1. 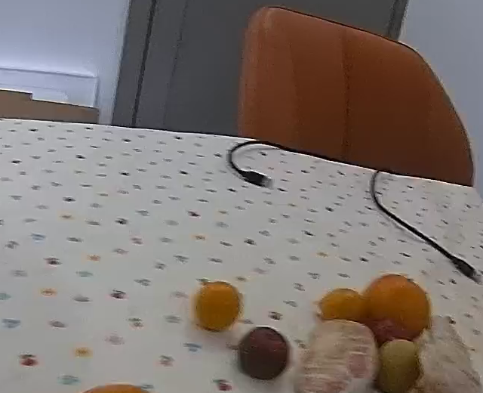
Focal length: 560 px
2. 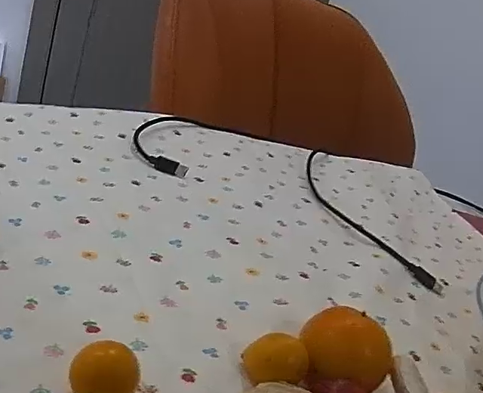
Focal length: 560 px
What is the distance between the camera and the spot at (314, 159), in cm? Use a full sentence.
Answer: The scene depth at the spot at (314, 159) is 55.6 centimetres.
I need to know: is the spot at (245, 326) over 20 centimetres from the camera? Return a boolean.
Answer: True
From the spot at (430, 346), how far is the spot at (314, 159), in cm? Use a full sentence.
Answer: Taking depth into account, the spot at (430, 346) and the spot at (314, 159) are 27.7 centimetres apart.
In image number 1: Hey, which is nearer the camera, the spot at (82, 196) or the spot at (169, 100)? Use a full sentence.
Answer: Looking at the spot at (82, 196) and the spot at (169, 100), the camera sits closer to the spot at (82, 196).
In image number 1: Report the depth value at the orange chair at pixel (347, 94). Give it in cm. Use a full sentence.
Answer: The distance between the lens and the orange chair at pixel (347, 94) is 82.6 centimetres.
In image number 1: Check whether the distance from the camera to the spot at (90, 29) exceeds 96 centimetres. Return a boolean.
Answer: True
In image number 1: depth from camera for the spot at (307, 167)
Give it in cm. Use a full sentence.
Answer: From the look of it, the spot at (307, 167) is 58.4 centimetres from the camera.
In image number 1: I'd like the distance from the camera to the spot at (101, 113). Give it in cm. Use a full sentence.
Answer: From where the picture was taken, the spot at (101, 113) is about 173.2 centimetres away.
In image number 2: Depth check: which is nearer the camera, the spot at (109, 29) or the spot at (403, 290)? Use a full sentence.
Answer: For the spot at (109, 29) versus the spot at (403, 290), closer to the camera is the spot at (403, 290).
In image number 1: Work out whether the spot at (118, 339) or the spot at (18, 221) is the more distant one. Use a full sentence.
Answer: Comparing the spot at (18, 221) and the spot at (118, 339), the more distant object is the spot at (18, 221).
